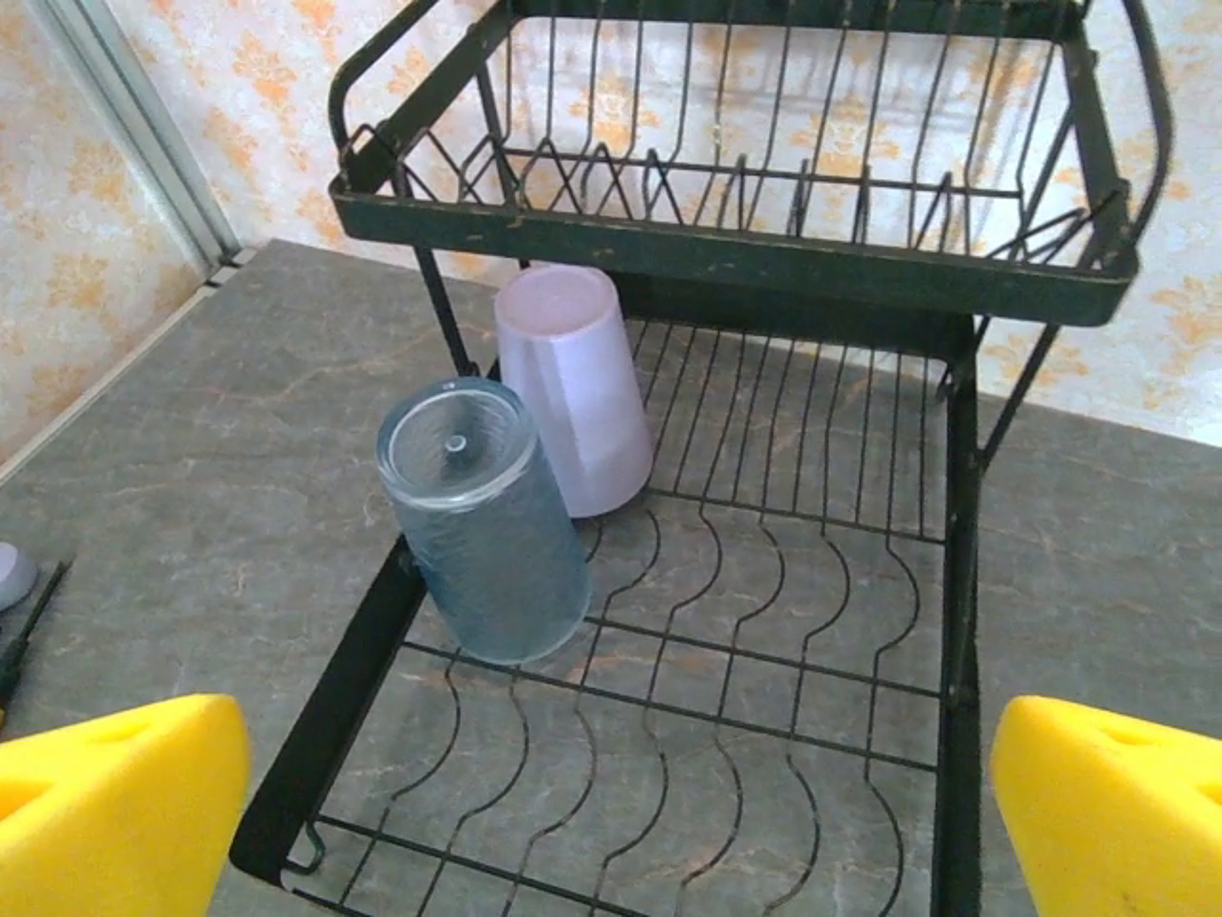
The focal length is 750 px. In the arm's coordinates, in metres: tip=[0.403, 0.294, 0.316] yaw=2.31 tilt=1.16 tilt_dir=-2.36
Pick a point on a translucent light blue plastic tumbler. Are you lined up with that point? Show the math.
Translucent light blue plastic tumbler: at (468, 482)
Spot straight below the gripper: below the picture
Gap right in the picture ≈ -0.072 m
Gap up in the picture ≈ 0.148 m
Picture right, in the arm's axes = (cos(yaw), sin(yaw)) = (cos(2.31), sin(2.31)) = (-0.674, 0.739)
Picture up, in the arm's axes = (-sin(yaw), cos(yaw)) = (-0.739, -0.674)
Move = gap right × picture right + gap up × picture up = -0.072 × (-0.674, 0.739) + 0.148 × (-0.739, -0.674) = (-0.061, -0.153) m
New position = tip + move = (0.403, 0.294) + (-0.061, -0.153) = (0.342, 0.141) m
Distance to move = √((-0.061)² + (-0.153)²) = 0.165 m
Lined up (within 0.02 m)? 0.165 ≥ 0.02, so no
